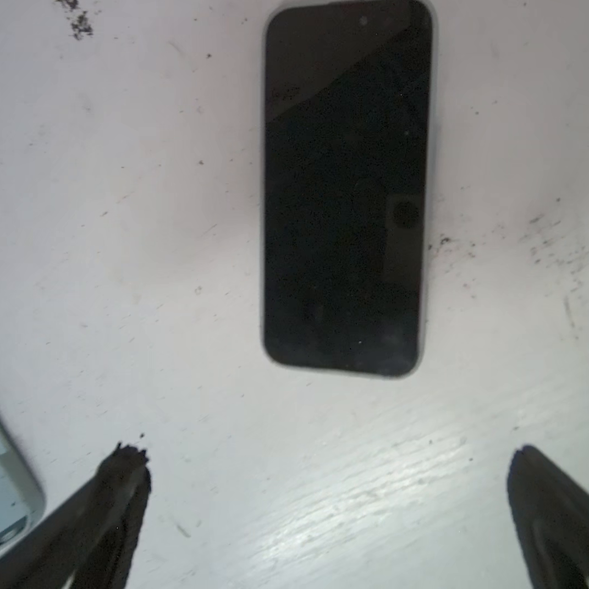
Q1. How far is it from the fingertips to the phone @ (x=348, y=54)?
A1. 5.6in

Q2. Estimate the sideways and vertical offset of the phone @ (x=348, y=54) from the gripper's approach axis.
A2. 0.4in to the right, 3.4in up

